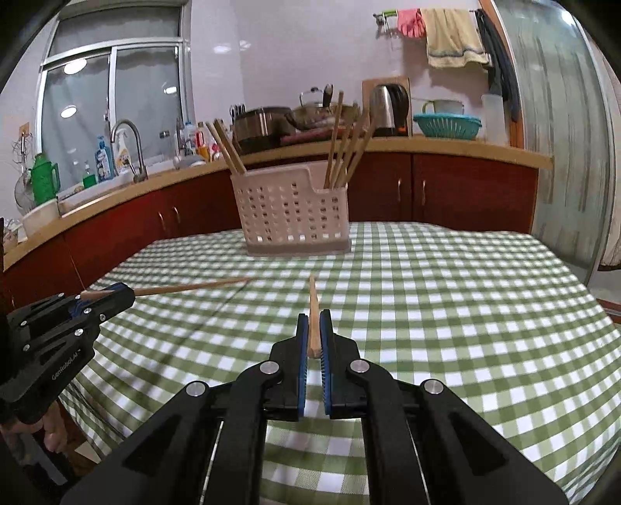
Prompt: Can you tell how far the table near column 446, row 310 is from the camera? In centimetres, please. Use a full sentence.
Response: Measured from the camera, the table near column 446, row 310 is 23.2 centimetres away.

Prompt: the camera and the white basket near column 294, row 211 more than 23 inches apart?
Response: no

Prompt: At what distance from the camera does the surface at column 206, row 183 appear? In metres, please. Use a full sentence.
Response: The distance between the lens and the surface at column 206, row 183 is 0.861 metres.

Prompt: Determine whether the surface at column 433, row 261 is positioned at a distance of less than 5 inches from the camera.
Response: no

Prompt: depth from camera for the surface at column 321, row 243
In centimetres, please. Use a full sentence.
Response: The distance between the lens and the surface at column 321, row 243 is 38.7 centimetres.

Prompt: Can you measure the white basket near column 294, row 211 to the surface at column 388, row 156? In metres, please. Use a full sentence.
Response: The real-world distance between the white basket near column 294, row 211 and the surface at column 388, row 156 is approximately 0.418 metres.

